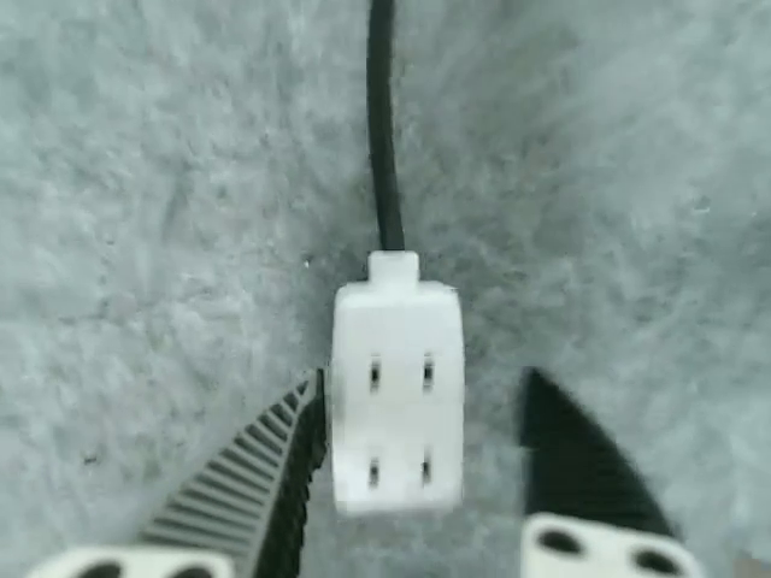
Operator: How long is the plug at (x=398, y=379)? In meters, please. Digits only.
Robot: 0.058
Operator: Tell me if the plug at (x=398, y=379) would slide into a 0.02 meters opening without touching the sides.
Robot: No
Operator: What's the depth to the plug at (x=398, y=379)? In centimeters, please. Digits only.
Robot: 12.1
